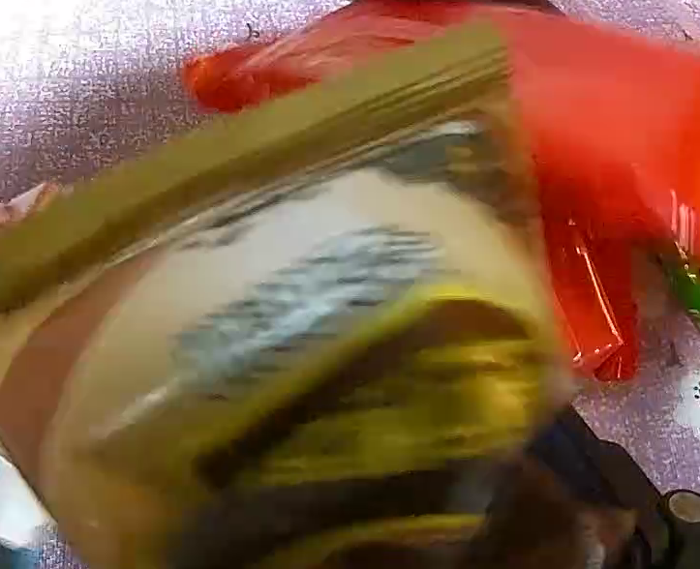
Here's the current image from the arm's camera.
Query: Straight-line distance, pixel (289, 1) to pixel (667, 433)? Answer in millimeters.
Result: ~164 mm
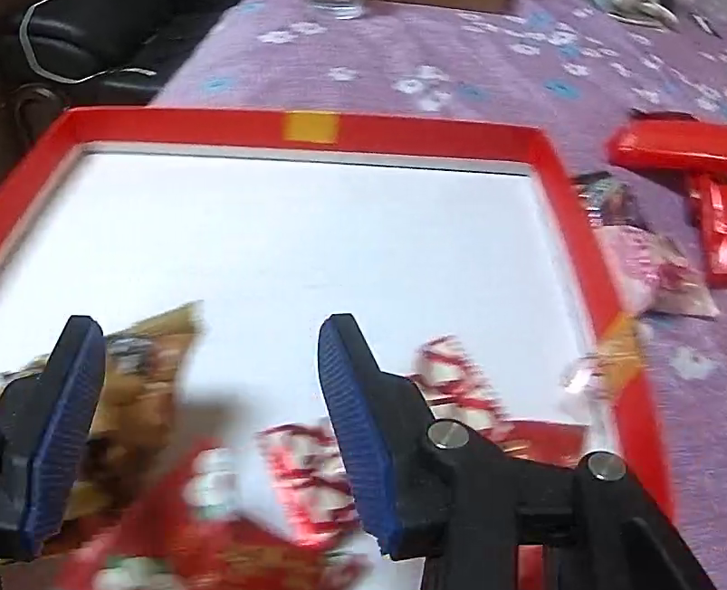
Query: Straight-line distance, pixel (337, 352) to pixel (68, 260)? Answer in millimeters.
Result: ~168 mm
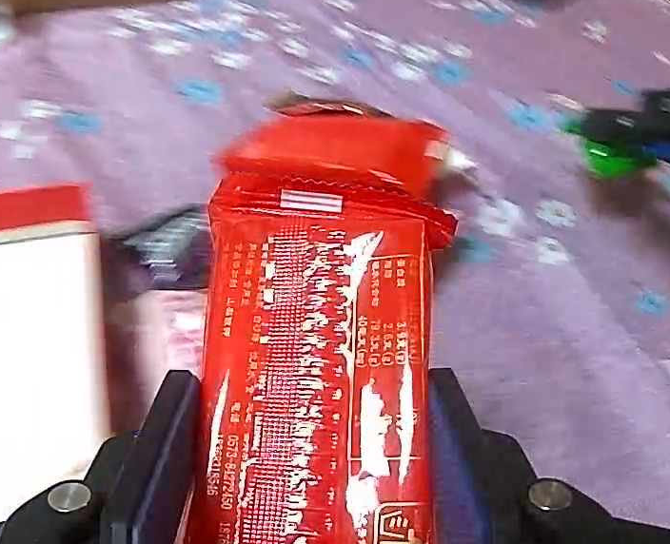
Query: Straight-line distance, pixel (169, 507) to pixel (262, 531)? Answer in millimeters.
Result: ~22 mm
